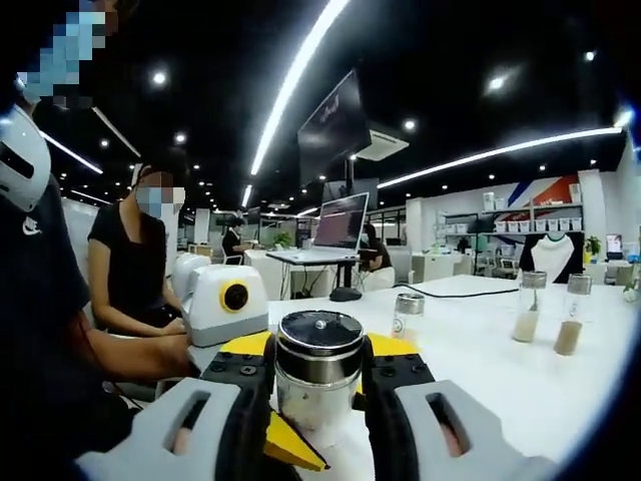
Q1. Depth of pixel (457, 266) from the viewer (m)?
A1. 3.22

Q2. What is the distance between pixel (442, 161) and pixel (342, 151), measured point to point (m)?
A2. 4.27

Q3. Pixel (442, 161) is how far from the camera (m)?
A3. 3.83

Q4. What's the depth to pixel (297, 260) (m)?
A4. 0.66

